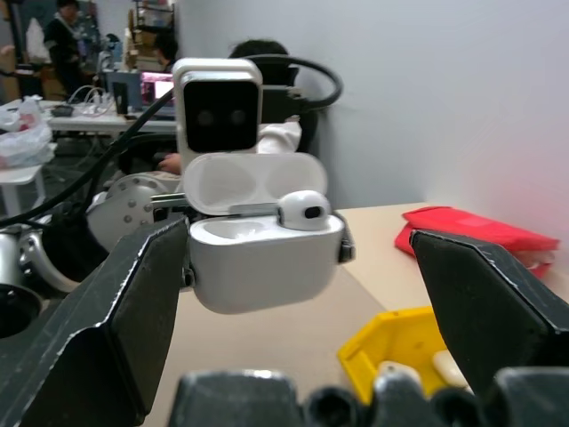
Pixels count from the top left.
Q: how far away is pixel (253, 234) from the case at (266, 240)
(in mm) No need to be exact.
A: Roughly 7 millimeters.
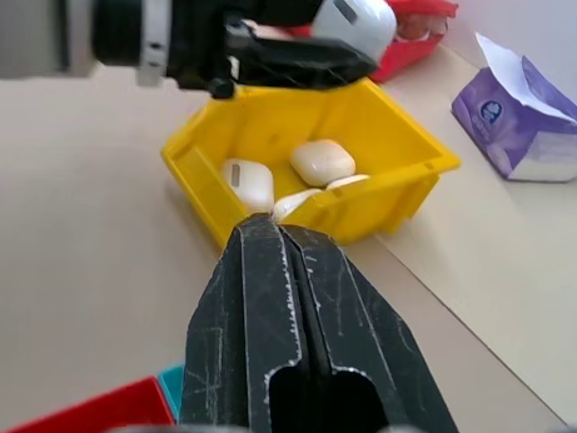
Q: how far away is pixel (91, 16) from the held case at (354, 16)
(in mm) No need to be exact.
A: Roughly 125 millimeters.
